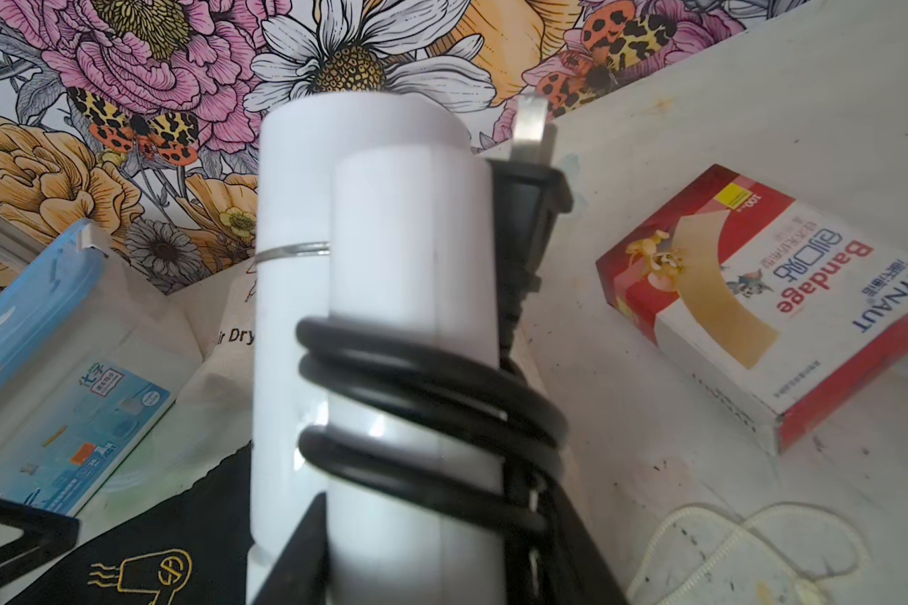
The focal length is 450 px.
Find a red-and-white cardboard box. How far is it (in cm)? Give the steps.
Location: (776, 301)
Endpoints: (692, 375), (838, 219)
Size in pixels = sqrt((838 - 692)^2 + (375 - 219)^2) = 214 px
True size ≈ 11.1 cm
Distance from the camera = focal length * true size / size in pixels = 450 * 11.1 / 214 = 23.3 cm
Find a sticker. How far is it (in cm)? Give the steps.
Location: (72, 441)
Endpoints: (41, 411), (107, 471)
Size in pixels = sqrt((107 - 41)^2 + (471 - 411)^2) = 89 px
True size ≈ 10.1 cm
Distance from the camera = focal length * true size / size in pixels = 450 * 10.1 / 89 = 51.1 cm
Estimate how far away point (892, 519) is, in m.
0.20
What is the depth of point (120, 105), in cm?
56.8
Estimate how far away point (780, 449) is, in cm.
23.0
